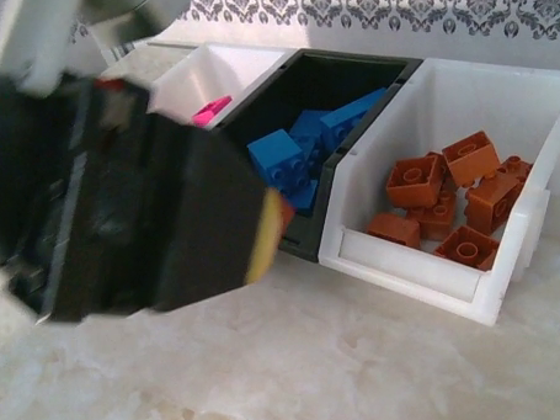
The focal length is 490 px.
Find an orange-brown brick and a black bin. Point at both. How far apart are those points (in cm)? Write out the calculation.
Orange-brown brick: at (393, 228), depth: about 32.9 cm
Black bin: at (319, 80), depth: about 43.4 cm
Difference in the image plane: about 14.9 cm
Depth difference = 43.4 - 32.9 = 10.5 cm
Distance = sqrt(difference in the image plane^2 + depth difference^2) = sqrt(14.9^2 + 10.5^2) = 18.2 cm
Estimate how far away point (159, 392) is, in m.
0.33
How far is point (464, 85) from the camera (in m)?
0.36
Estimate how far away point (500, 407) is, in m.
0.27
